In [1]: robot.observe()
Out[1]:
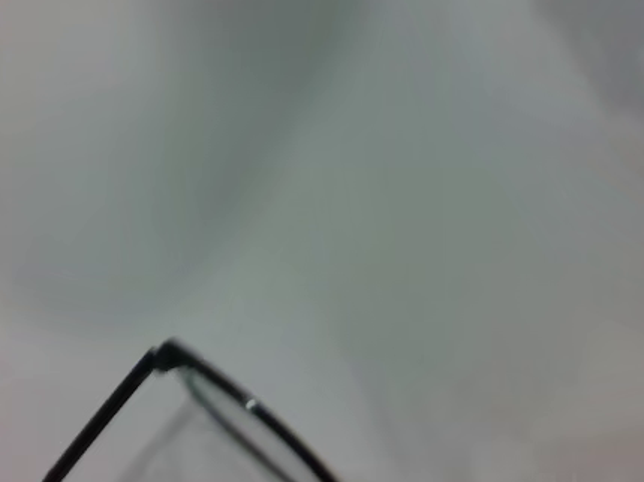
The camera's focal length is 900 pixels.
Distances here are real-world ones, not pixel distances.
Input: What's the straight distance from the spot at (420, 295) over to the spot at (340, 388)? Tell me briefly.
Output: Roughly 3.9 cm in a straight line.
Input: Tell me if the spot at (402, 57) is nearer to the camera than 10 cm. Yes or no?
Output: no
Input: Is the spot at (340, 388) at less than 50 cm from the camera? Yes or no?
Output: yes
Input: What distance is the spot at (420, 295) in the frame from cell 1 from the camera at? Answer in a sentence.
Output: The spot at (420, 295) in the frame from cell 1 sits about 28.2 cm away.
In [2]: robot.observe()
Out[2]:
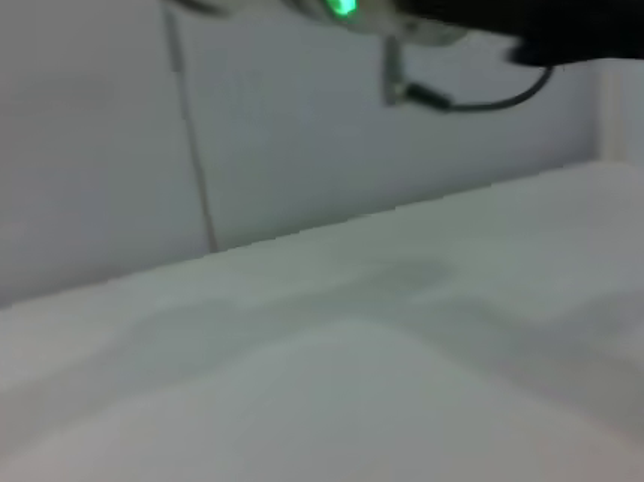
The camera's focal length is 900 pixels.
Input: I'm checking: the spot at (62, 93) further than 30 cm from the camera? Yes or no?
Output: yes
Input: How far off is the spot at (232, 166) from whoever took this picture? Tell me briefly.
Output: Roughly 83.0 cm from the viewpoint.
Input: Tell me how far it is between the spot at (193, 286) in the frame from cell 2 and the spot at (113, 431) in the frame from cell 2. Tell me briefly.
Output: ~20.8 cm
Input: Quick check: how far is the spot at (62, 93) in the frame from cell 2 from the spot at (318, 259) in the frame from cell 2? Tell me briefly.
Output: Around 25.6 cm, point to point.
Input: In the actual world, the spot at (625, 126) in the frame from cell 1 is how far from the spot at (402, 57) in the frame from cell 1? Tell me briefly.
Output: 8.4 cm or so.
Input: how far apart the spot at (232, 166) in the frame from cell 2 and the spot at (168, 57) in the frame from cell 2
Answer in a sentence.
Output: I get 11.5 cm.
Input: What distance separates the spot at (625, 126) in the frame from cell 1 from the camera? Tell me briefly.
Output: Roughly 32.2 cm.
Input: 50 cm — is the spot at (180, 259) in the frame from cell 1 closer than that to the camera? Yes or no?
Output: yes
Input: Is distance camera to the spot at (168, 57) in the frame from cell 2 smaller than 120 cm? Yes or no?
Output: yes
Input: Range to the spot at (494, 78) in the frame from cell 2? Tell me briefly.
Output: Estimated at 88.1 cm.
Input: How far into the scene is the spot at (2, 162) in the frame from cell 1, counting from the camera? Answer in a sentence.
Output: The depth is 28.0 cm.
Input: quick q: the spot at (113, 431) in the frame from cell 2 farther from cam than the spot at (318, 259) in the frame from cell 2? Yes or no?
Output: no
